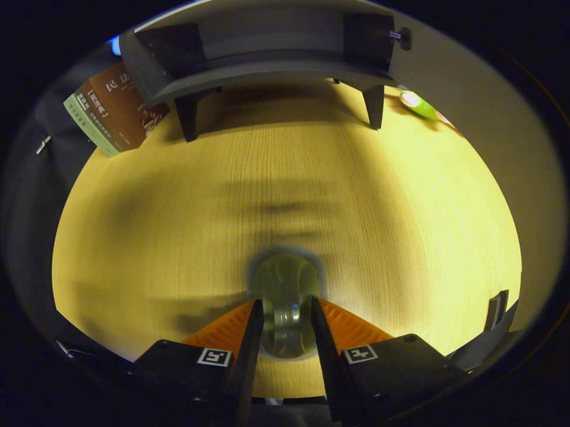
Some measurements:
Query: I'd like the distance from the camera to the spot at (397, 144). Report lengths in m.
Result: roughly 0.240 m
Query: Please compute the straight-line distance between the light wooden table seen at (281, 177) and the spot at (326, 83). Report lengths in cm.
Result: roughly 33.2 cm
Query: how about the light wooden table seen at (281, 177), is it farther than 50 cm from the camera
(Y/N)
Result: N
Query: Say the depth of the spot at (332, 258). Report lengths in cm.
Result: roughly 17.1 cm
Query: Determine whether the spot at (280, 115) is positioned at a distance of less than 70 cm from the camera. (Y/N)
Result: Y
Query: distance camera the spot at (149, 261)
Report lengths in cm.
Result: roughly 17.2 cm
